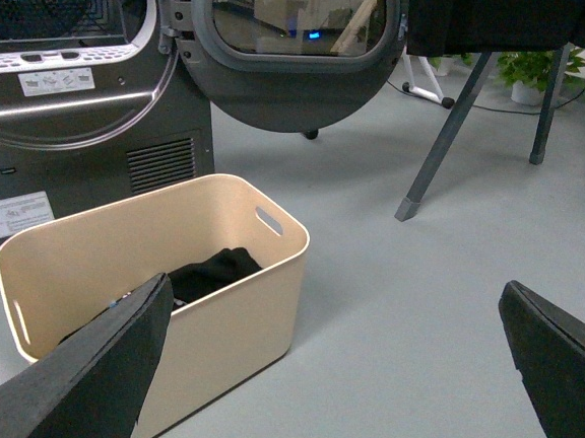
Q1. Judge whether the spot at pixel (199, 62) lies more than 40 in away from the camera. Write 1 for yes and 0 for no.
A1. 0

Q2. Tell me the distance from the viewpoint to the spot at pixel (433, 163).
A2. Approximately 1090 mm

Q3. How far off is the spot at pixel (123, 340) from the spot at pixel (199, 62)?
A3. Approximately 847 mm

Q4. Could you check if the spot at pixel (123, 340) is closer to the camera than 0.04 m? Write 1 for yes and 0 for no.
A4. 0

